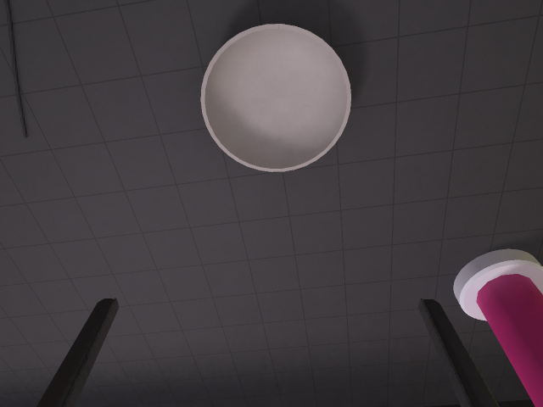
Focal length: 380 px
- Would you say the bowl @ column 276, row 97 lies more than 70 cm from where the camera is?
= No
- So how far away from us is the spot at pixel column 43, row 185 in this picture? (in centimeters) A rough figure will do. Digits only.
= 36
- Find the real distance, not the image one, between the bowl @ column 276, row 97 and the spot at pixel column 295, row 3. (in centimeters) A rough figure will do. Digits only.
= 7
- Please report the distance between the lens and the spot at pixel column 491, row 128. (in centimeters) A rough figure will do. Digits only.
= 32
